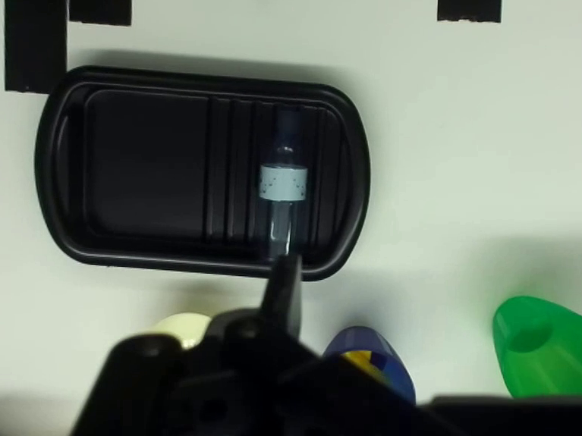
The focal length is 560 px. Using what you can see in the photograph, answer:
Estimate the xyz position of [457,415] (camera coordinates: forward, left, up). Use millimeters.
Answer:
(85, -26, -30)

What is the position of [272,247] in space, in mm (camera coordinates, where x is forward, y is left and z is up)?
(447, 14, -23)

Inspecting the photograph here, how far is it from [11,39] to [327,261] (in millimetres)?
310

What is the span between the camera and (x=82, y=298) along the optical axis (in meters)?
0.500

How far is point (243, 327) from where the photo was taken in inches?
4.59

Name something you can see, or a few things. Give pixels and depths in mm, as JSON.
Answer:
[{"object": "blue cup", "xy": [360, 340], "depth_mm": 452}, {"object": "black tray", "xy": [149, 161], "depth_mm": 469}, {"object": "pale bowl", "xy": [184, 324], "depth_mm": 471}]

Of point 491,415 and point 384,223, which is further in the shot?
point 384,223

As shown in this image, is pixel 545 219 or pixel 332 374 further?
pixel 545 219

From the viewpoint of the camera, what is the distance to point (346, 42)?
43.3 centimetres

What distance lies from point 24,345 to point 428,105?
403mm

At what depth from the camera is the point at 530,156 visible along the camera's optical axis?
0.437m

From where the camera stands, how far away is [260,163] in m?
0.458

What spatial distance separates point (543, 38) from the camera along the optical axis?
41.4cm

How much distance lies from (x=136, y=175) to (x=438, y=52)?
0.871 ft

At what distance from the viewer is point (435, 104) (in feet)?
1.427

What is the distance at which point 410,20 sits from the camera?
42.3 centimetres

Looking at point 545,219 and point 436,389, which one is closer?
point 545,219

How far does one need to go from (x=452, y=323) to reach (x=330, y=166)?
173 mm
